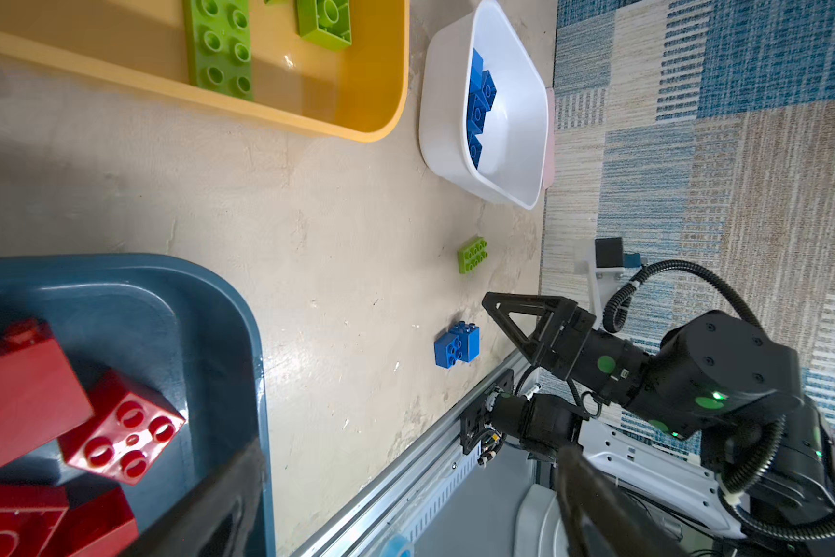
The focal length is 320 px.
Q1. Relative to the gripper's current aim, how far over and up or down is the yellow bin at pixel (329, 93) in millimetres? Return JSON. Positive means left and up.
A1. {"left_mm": 66, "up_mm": 97}

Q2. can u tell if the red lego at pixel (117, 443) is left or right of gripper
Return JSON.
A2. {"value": "left"}

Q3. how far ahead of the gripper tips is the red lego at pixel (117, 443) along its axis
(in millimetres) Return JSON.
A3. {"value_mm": 37}

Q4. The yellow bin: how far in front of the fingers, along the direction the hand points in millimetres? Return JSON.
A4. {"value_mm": 223}

